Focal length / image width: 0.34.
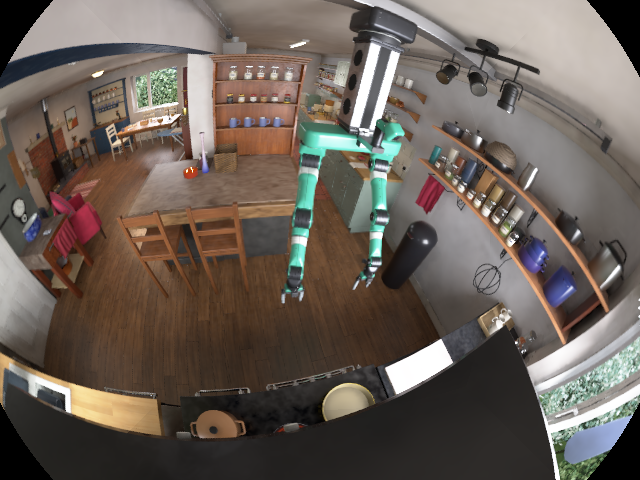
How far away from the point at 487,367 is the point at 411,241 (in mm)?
1894

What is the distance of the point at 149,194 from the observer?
1.50 meters

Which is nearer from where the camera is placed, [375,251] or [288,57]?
[375,251]

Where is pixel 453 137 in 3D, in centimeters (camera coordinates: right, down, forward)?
(112.3, -86.2, 143.6)

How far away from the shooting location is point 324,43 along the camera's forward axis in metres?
2.28

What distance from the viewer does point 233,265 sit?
2.31 meters

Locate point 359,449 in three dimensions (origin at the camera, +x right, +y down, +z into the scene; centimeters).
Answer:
(3.5, 18.8, 12.6)

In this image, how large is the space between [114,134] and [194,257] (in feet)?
16.48

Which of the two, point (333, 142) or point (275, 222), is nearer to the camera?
point (333, 142)

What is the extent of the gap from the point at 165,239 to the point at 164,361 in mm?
1149

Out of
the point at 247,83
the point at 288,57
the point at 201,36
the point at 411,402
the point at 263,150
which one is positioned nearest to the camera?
the point at 411,402

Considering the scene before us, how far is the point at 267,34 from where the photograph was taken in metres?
1.84

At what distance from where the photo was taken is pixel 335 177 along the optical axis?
3210 millimetres

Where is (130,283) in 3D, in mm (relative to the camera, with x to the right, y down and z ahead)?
(-2208, 507, 1801)

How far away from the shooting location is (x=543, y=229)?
0.98 m

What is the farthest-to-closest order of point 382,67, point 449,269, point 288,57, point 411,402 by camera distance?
point 449,269, point 288,57, point 382,67, point 411,402

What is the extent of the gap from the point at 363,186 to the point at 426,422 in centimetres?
250.2

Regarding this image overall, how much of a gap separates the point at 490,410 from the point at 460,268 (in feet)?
6.92

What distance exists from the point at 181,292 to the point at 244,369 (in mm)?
1057

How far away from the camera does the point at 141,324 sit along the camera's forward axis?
1551mm

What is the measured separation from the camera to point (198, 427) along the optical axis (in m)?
0.53

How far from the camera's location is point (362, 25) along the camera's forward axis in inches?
21.03

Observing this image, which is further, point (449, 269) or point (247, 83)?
point (449, 269)
